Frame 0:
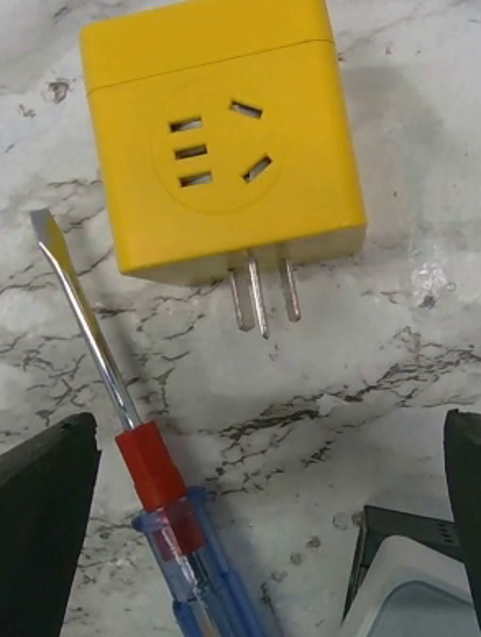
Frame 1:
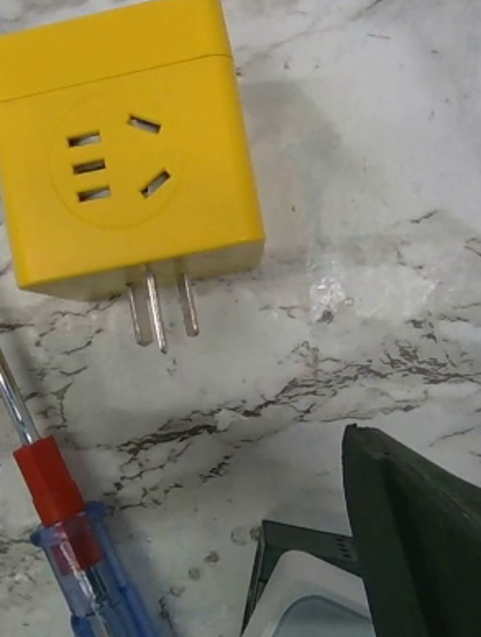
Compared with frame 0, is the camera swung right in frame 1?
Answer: yes
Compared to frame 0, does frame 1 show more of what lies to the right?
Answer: yes
